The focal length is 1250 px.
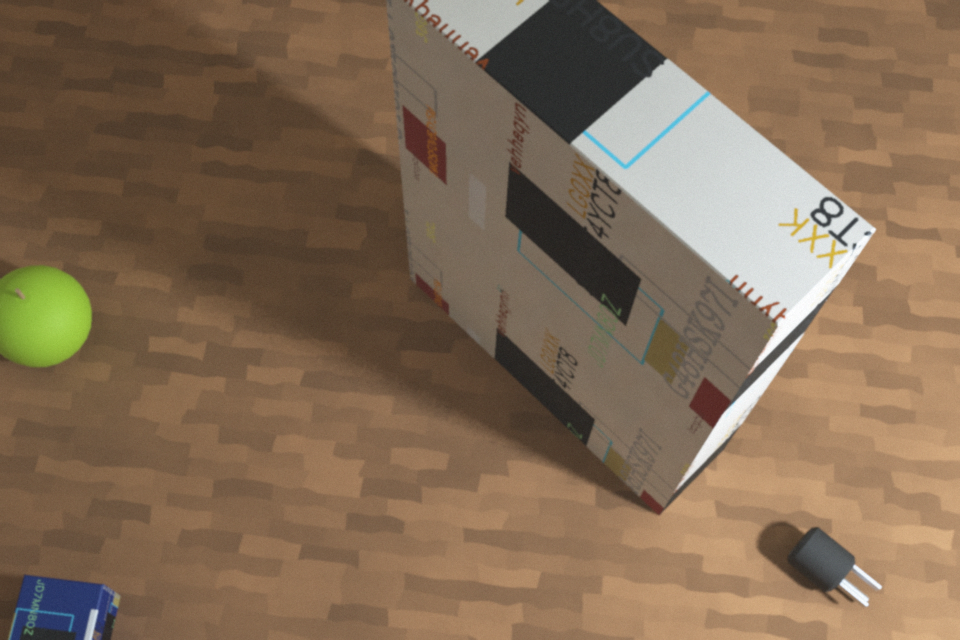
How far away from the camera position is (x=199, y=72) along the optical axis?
33.02 inches

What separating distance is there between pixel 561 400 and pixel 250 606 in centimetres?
21.1

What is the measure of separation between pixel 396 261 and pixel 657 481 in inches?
8.68

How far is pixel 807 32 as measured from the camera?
2.817 feet

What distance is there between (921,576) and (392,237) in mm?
376

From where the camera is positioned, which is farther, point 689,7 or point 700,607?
point 689,7

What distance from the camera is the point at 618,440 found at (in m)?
0.689

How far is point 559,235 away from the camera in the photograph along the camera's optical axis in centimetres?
55.3

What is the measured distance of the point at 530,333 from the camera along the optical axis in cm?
67.7

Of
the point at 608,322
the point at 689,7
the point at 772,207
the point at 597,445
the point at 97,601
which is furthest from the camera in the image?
the point at 689,7

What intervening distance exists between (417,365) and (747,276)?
0.331m

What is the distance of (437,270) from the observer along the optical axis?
0.727m

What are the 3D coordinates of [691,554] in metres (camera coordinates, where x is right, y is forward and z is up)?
(0.122, 0.720, -0.135)

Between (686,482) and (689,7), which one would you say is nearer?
(686,482)

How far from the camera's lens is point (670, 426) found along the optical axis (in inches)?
24.09

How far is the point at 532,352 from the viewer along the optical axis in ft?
2.287

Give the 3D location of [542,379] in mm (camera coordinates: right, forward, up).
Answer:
(36, 718, -34)
